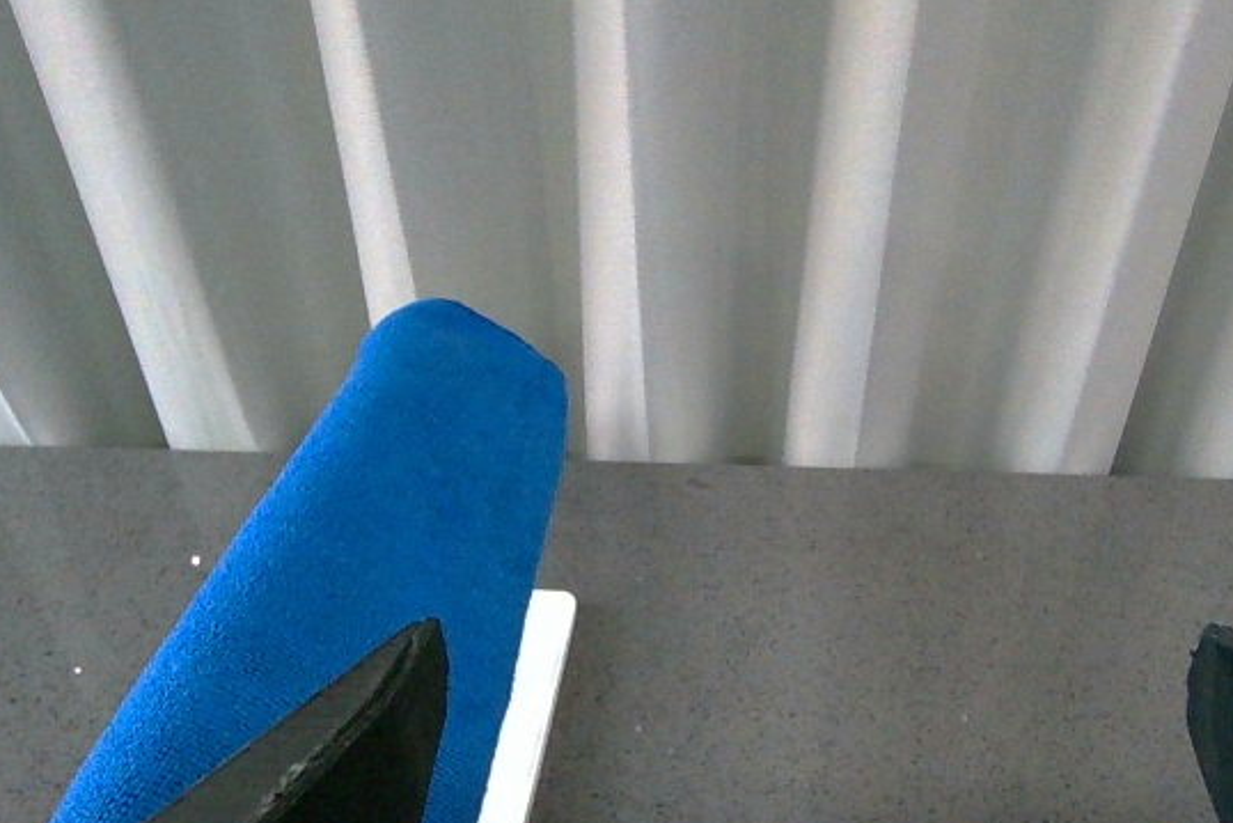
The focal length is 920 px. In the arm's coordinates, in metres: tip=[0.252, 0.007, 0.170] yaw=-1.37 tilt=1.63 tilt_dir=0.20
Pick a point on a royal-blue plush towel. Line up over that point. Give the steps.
Royal-blue plush towel: pixel (338, 592)
Spot straight below the gripper: below the picture
Error right in the picture: about -0.125 m
Error up in the picture: about 0.157 m
Picture right, in the arm's axes = (cos(yaw), sin(yaw)) = (cos(-1.37), sin(-1.37)) = (0.199, -0.980)
Picture up, in the arm's axes = (-sin(yaw), cos(yaw)) = (0.980, 0.199)
Move = error right * picture right + error up * picture up = -0.125 * (0.199, -0.980) + 0.157 * (0.980, 0.199) = (0.129, 0.154) m
Goal = tip + move = (0.252, 0.007) + (0.129, 0.154) = (0.381, 0.161) m
Distance to move = sqrt(0.129^2 + 0.154^2) = 0.201 m
Lined up already (within 0.02 m)? 0.201 >= 0.02, so no
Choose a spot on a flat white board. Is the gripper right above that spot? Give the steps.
Flat white board: pixel (516, 798)
Spot straight below the gripper: below the picture
Error right in the picture: about -0.091 m
Error up in the picture: about 0.213 m
Picture right, in the arm's axes = (cos(yaw), sin(yaw)) = (cos(-1.37), sin(-1.37)) = (0.199, -0.980)
Picture up, in the arm's axes = (-sin(yaw), cos(yaw)) = (0.980, 0.199)
Move = error right * picture right + error up * picture up = -0.091 * (0.199, -0.980) + 0.213 * (0.980, 0.199) = (0.191, 0.132) m
Goal = tip + move = (0.252, 0.007) + (0.191, 0.132) = (0.443, 0.139) m
Distance to move = sqrt(0.191^2 + 0.132^2) = 0.232 m
Lined up (within 0.02 m)? 0.232 >= 0.02, so no
